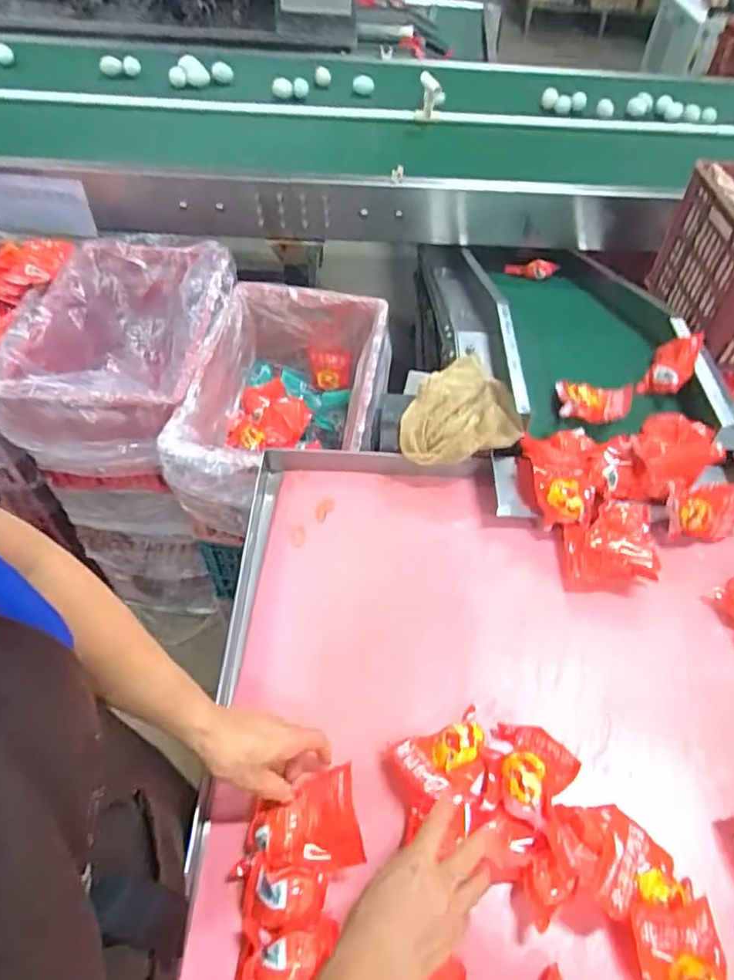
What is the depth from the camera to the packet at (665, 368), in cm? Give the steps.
Edges: (635, 392), (700, 335)
Actual span across the line of sight ≈ 13.3 cm
Span in pixels = √((700 − 635)² + (392 − 335)²) = 86 px
Focal length ≈ 600 px
Distance = focal length × actual span ÷ span in pixels = 600 × 13.3 ÷ 86 = 92.8 cm
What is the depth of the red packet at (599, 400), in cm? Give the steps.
Edges: (555, 392), (634, 396)
Actual span across the line of sight ≈ 11.4 cm
Span in pixels = √((634 − 555)² + (396 − 392)²) = 79 px
Distance = focal length × actual span ÷ span in pixels = 600 × 11.4 ÷ 79 = 86.6 cm
